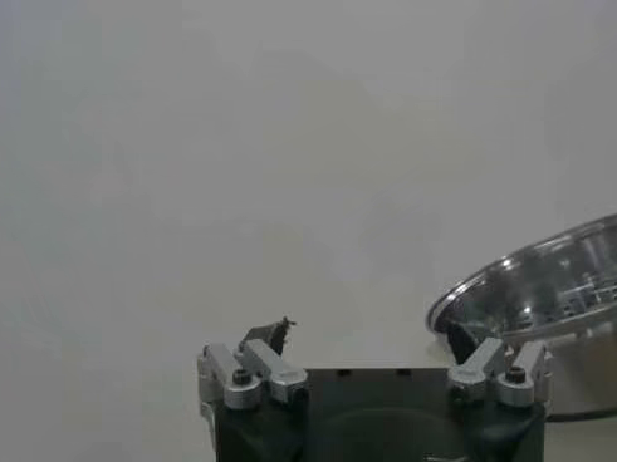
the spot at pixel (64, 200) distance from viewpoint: 65 cm
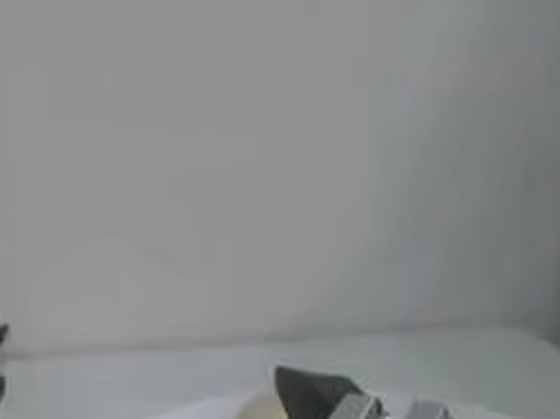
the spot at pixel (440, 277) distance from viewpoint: 79 cm
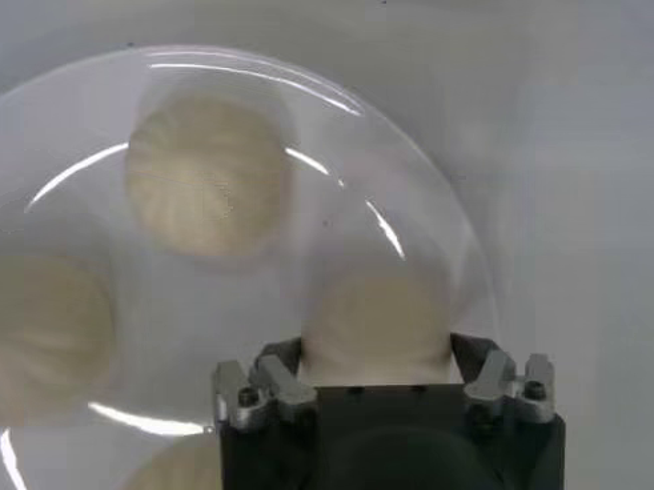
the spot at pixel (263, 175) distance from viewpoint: 23 cm
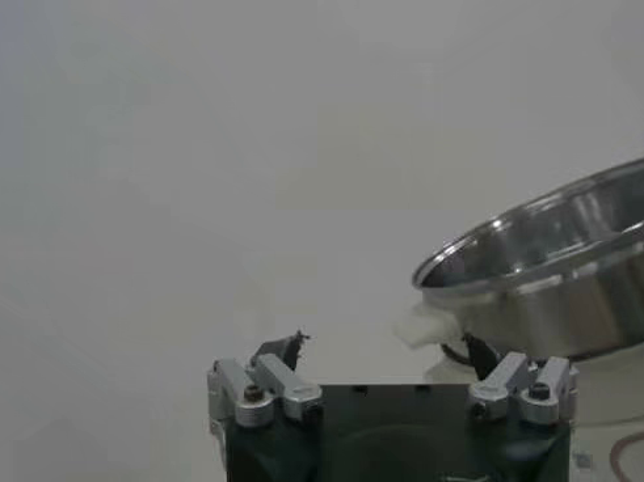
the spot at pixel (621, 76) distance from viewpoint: 75 cm
